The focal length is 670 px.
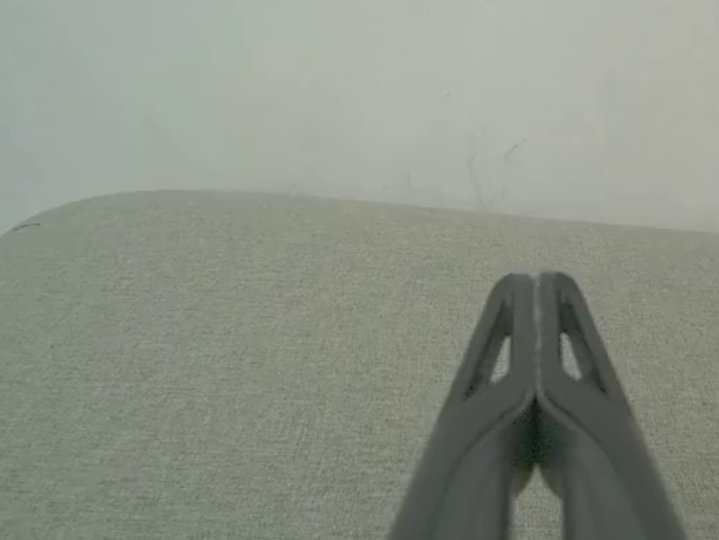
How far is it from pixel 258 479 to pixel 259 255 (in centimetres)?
16.7

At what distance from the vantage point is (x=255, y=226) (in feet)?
1.485

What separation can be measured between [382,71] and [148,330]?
1.022ft

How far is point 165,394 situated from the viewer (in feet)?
1.049

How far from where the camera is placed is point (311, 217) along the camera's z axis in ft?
1.513

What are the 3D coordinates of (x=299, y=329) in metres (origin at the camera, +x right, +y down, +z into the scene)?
(-0.027, 0.028, 0.348)

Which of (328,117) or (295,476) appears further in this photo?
(328,117)

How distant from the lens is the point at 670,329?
324 millimetres

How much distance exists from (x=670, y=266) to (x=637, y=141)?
0.700 ft

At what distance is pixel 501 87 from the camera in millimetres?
560

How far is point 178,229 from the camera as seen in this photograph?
1.503ft

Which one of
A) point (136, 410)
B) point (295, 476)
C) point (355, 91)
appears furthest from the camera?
point (355, 91)

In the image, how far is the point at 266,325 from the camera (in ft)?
1.163

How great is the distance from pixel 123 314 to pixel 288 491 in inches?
5.95

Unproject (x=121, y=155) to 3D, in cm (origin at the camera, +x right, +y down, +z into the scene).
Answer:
(-20.7, -10.5, 67.8)

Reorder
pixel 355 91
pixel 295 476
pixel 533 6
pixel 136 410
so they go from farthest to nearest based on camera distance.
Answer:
pixel 355 91, pixel 533 6, pixel 136 410, pixel 295 476

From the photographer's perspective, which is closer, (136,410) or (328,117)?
(136,410)

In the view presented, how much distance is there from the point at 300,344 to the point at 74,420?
0.090 metres

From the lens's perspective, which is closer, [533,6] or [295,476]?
[295,476]

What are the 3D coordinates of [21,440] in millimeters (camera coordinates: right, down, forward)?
(-125, 64, 311)

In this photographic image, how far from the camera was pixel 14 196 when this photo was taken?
72.7cm

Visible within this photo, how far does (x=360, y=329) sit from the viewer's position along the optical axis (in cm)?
34.3

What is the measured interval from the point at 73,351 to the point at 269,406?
106 mm
